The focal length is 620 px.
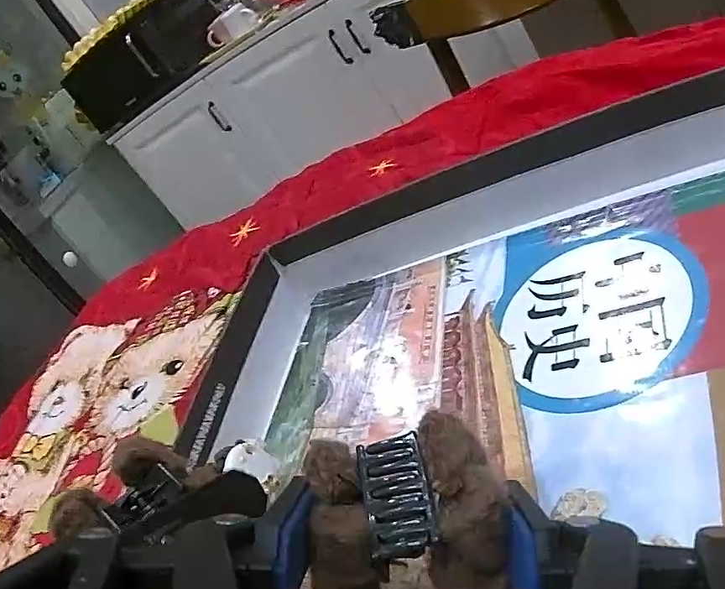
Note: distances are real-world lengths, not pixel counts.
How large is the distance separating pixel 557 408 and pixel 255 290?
0.175m

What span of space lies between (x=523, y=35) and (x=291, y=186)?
1.227 metres

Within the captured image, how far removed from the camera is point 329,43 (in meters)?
1.653

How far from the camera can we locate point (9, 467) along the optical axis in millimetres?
444

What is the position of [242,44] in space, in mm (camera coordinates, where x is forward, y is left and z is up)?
(1706, 352, 731)

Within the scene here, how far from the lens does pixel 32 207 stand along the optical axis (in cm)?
190.2

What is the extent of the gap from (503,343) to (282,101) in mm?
1707

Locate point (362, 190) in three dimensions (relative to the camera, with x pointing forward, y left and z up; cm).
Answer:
(41.8, 0.0, 7.0)

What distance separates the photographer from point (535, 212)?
0.270m

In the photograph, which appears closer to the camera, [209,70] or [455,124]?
[455,124]

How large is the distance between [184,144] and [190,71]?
0.257m

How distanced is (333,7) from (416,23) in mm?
739

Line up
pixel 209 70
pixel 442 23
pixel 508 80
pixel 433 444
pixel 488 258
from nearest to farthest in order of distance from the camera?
pixel 433 444 < pixel 488 258 < pixel 508 80 < pixel 442 23 < pixel 209 70

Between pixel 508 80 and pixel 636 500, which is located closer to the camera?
pixel 636 500

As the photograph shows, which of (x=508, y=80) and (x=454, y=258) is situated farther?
(x=508, y=80)

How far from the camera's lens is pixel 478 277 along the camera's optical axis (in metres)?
0.264

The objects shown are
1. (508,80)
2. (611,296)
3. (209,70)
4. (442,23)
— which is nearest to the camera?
(611,296)

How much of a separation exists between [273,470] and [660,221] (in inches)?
7.25

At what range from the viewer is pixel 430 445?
134 mm

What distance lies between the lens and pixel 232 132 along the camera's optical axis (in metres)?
1.905

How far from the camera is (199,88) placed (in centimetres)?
182.0

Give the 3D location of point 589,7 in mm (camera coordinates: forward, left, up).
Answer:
(1114, -445, 587)

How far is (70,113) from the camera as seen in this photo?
6.834 ft
